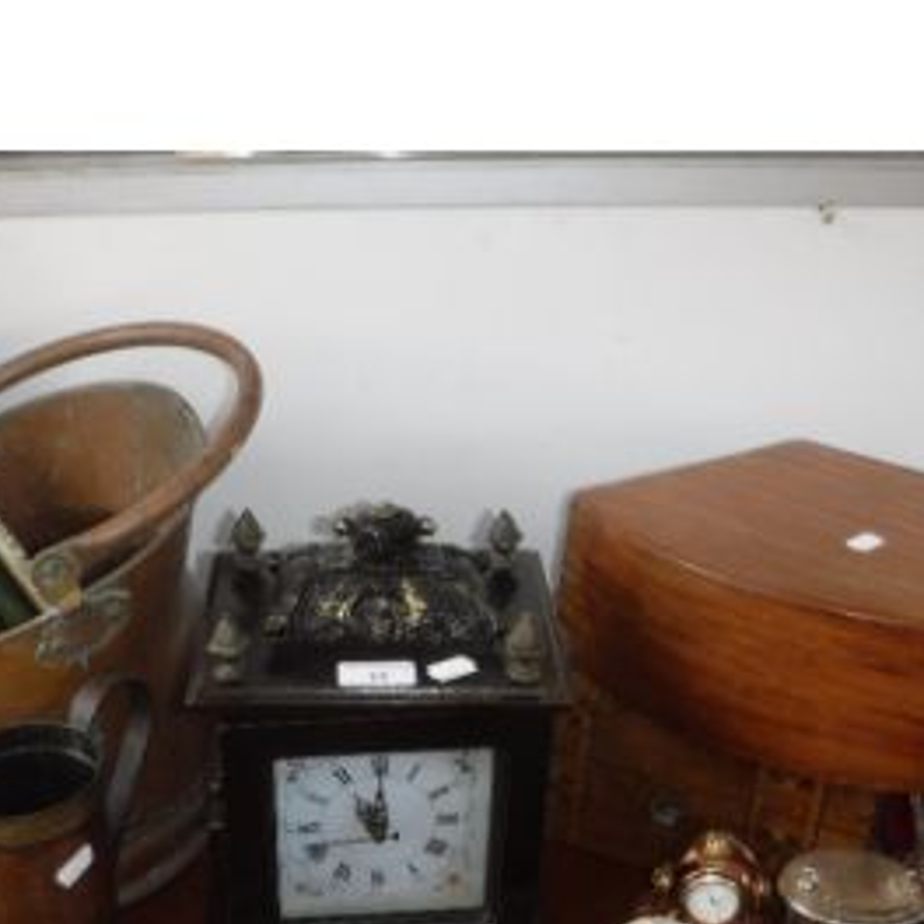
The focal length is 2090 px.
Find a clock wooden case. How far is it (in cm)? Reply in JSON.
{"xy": [379, 764], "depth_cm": 136.0}
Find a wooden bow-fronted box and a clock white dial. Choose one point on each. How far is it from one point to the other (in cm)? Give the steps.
Wooden bow-fronted box: pixel (799, 614), depth ≈ 136.8 cm
Clock white dial: pixel (383, 831), depth ≈ 138.5 cm
Offset across the image ≈ 30.8 cm
Depth offset = 138.5 - 136.8 = 1.7 cm
Distance = √(offset across the image² + depth offset²) = √(30.8² + 1.7²) = 30.8 cm
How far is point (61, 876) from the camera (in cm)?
133.7
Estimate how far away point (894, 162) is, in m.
1.513
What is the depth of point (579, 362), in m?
1.619
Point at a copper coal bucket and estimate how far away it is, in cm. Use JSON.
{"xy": [127, 617], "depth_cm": 142.2}
